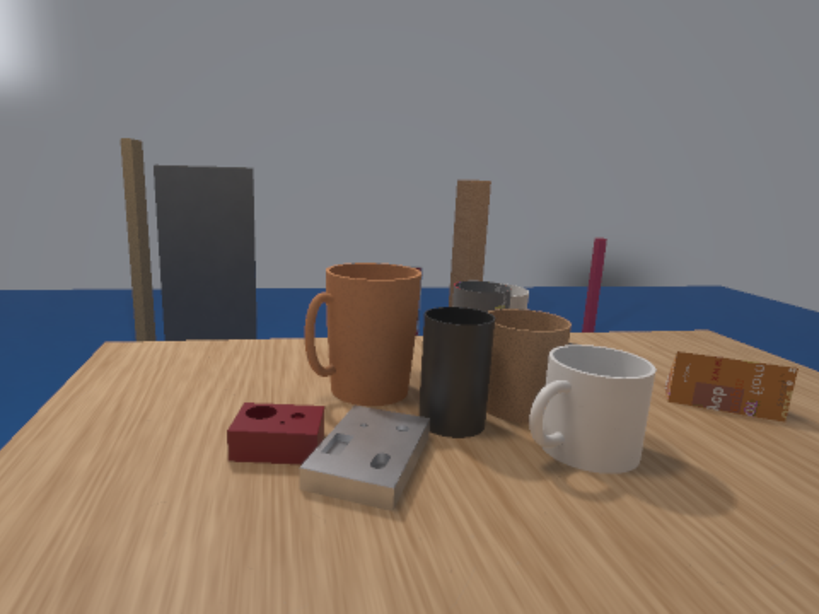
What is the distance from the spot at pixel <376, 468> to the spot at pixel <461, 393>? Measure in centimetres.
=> 10.9
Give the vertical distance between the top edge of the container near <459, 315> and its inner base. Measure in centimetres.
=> 10.1
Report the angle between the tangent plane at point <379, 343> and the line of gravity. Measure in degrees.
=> 3
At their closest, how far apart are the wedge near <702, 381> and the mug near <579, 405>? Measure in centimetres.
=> 12.5
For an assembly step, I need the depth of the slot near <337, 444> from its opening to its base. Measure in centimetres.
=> 0.7
